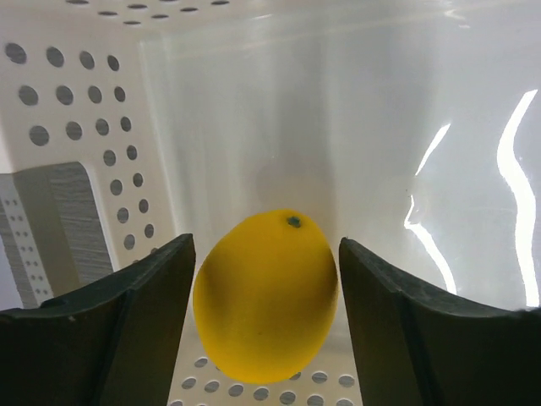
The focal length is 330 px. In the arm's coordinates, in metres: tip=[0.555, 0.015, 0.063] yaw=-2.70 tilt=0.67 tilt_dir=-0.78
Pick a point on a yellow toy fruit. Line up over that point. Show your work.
Yellow toy fruit: pixel (265, 289)
Where the gripper would land: (265, 242)
Offset right in the picture ≈ 0.007 m
Offset up in the picture ≈ -0.010 m
Picture right, in the arm's axes = (cos(yaw), sin(yaw)) = (cos(-2.70), sin(-2.70)) = (-0.904, -0.427)
Picture up, in the arm's axes = (-sin(yaw), cos(yaw)) = (0.427, -0.904)
Move = offset right × picture right + offset up × picture up = 0.007 × (-0.904, -0.427) + (-0.010) × (0.427, -0.904) = (-0.011, 0.006) m
Goal = tip + move = (0.555, 0.015) + (-0.011, 0.006) = (0.544, 0.021) m
Distance to move = √((-0.011)² + 0.006²) = 0.013 m
Lined up before moving (within 0.02 m)? 0.013 < 0.02, so yes
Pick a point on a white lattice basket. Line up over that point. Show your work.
White lattice basket: pixel (205, 113)
Where the gripper would land: (265, 242)
Offset right in the picture ≈ -0.044 m
Offset up in the picture ≈ 0.055 m
Picture right, in the arm's axes = (cos(yaw), sin(yaw)) = (cos(-2.70), sin(-2.70)) = (-0.904, -0.427)
Picture up, in the arm's axes = (-sin(yaw), cos(yaw)) = (0.427, -0.904)
Move = offset right × picture right + offset up × picture up = -0.044 × (-0.904, -0.427) + 0.055 × (0.427, -0.904) = (0.063, -0.031) m
Goal = tip + move = (0.555, 0.015) + (0.063, -0.031) = (0.618, -0.016) m
Distance to move = √(0.063² + (-0.031)²) = 0.070 m
Lined up before moving (within 0.02 m)? 0.070 ≥ 0.02, so no
